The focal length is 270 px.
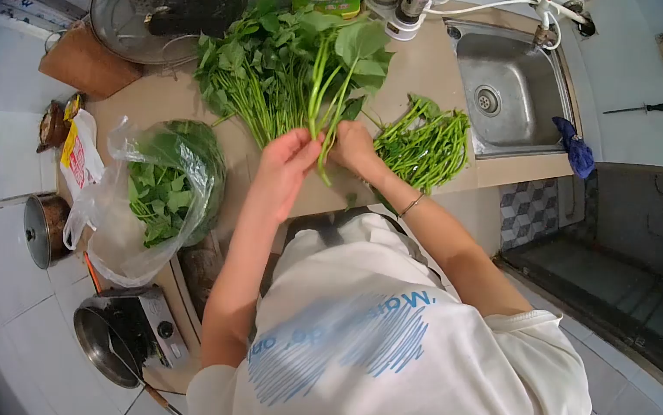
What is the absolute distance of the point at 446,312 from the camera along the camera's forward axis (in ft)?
0.672

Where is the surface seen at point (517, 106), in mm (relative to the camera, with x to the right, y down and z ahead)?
(636, -353, 704)

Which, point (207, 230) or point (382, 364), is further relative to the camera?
point (207, 230)

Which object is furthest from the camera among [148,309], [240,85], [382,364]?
[148,309]

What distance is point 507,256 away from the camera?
131.5 cm

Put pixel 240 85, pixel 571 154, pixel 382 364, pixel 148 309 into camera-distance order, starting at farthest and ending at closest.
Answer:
pixel 148 309 > pixel 571 154 > pixel 240 85 > pixel 382 364

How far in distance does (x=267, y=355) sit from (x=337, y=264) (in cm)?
15.6

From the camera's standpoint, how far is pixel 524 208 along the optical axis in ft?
4.677

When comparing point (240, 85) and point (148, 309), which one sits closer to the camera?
point (240, 85)

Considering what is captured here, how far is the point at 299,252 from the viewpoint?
42.9 cm

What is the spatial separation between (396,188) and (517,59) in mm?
762

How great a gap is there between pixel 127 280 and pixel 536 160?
3.959 ft

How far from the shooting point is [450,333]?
0.185 m

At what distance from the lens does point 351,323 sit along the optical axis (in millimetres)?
217

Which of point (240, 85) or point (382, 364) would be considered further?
point (240, 85)

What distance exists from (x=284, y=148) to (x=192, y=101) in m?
0.387

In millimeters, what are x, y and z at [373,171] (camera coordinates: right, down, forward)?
(67, -57, 419)

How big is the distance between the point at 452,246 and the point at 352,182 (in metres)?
0.246

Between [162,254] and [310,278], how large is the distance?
0.825 feet

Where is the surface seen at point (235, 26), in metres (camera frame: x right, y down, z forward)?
(-0.189, -0.352, 0.405)

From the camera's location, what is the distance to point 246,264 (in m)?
0.319

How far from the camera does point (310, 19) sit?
0.312 meters

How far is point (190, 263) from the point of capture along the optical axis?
994 mm
